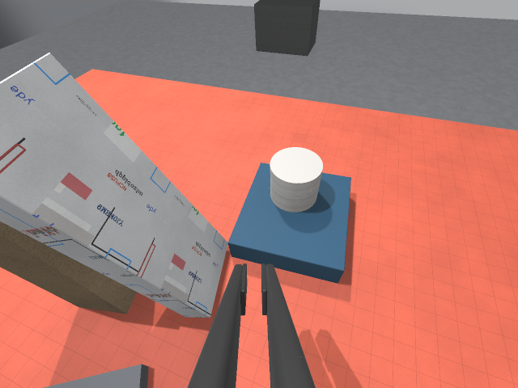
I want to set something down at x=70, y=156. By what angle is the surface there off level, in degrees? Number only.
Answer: 70
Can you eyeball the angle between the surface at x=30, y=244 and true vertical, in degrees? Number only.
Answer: 0
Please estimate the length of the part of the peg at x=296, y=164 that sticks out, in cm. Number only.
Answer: 4.5
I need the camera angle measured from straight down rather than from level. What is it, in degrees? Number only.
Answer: 40
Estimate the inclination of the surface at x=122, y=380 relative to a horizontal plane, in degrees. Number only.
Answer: 0
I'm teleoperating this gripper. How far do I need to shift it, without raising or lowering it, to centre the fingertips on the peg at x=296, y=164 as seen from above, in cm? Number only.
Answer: 12.9
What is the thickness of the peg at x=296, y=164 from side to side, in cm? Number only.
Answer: 5.1
